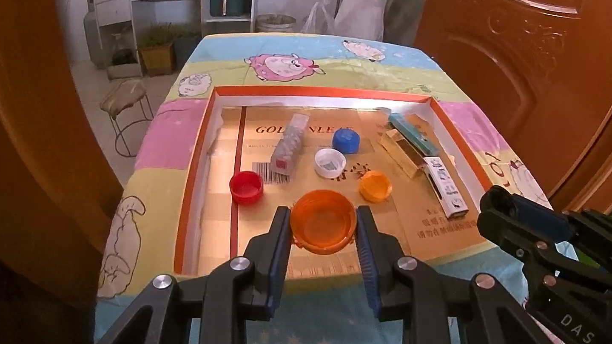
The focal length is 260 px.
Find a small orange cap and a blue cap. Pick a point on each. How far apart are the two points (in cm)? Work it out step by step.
Small orange cap: at (375, 186), depth: about 24.3 cm
Blue cap: at (346, 142), depth: about 27.9 cm
Difference across the image: about 4.9 cm
Depth difference = 27.9 - 24.3 = 3.6 cm
Straight-line distance = sqrt(difference across the image^2 + depth difference^2) = sqrt(4.9^2 + 3.6^2) = 6.1 cm
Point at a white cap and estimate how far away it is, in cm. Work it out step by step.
Location: (330, 163)
Opposite edges: (314, 158), (344, 168)
Size in pixels = sqrt((344 - 314)^2 + (168 - 158)^2) = 32 px
Real size: about 3.2 cm
Depth = focal length * real size / size in pixels = 260 * 3.2 / 32 = 26.0 cm
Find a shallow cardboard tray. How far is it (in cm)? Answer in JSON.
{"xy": [191, 181], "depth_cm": 19.8}
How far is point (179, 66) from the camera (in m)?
1.561
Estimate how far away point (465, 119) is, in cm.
39.4
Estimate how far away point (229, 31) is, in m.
1.503
